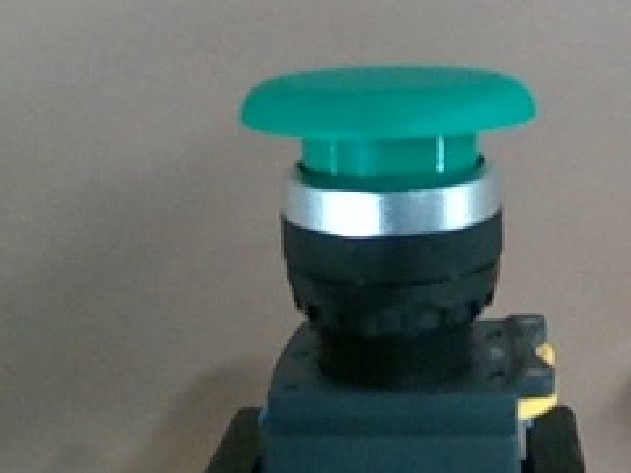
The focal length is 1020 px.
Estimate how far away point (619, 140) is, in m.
0.399
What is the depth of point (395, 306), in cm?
12.9
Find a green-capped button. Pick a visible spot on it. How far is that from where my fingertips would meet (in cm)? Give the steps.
Where the fingertips would meet: pixel (402, 458), depth ≈ 16.4 cm
Green-capped button: pixel (377, 124), depth ≈ 12.7 cm
Ahead = object depth - fingertip depth = 12.7 - 16.4 = -3.7 cm
Right of the fingertips ≈ -0.1 cm
Down from the fingertips ≈ -5.5 cm
Straight-line distance = sqrt(ahead^2 + right^2 + down^2) = sqrt((-3.7)^2 + (-0.1)^2 + (-5.5)^2) = 6.6 cm
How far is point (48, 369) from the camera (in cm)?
40.5
